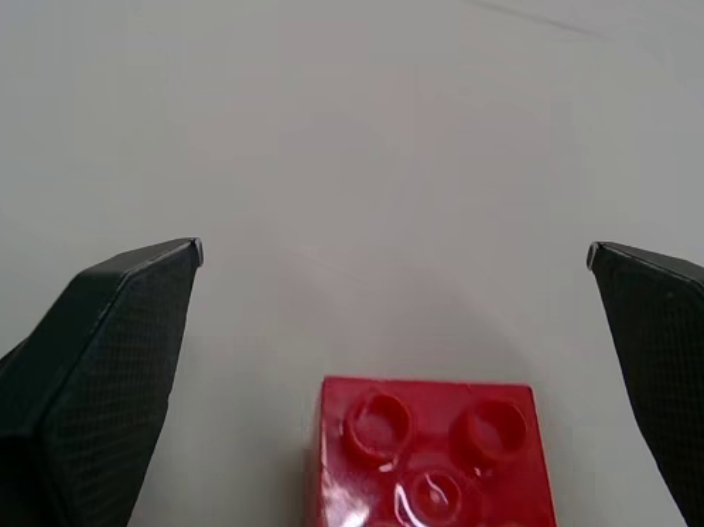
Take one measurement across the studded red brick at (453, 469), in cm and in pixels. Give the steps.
Real size ≈ 3.7 cm
Edges: (318, 469), (546, 469)
Size in the image = 546 - 318 = 228 px
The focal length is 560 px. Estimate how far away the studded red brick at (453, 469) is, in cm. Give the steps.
Distance from the camera = focal length · real size / size in the image = 560 · 3.7 / 228 = 9.1 cm
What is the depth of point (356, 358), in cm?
11.2
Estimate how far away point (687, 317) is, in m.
0.072
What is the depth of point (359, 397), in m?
0.090
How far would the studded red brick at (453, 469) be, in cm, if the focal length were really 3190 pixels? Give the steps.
Distance from the camera = focal length · real size / size in the image = 3190 · 3.7 / 228 = 51.8 cm
